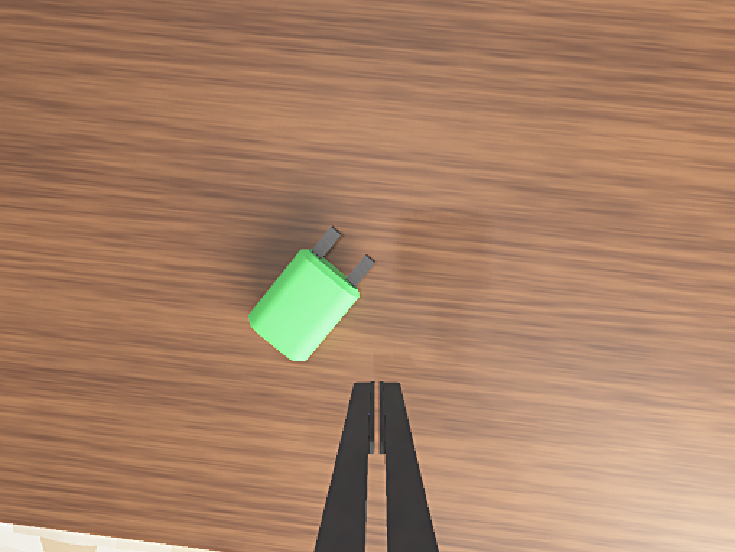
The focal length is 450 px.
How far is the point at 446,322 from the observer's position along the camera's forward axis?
23.7 cm

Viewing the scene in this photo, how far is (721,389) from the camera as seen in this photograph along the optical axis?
9.10 inches

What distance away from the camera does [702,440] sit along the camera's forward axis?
235 millimetres

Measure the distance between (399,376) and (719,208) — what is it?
0.182 meters

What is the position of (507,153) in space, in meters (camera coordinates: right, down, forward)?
(0.070, -0.061, 0.223)

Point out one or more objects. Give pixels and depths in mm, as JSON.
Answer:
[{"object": "charger", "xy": [306, 299], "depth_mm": 221}]

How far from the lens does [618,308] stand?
22.9 centimetres

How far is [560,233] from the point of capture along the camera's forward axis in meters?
0.227

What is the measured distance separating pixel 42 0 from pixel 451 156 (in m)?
0.221

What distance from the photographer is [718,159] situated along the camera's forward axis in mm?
216

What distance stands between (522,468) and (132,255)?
23.8cm

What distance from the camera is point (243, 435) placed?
0.253 m

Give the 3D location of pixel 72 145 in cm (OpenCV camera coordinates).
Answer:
(-15.3, -6.8, 23.9)

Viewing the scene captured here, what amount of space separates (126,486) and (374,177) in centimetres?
22.1

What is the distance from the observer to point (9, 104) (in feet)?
0.783
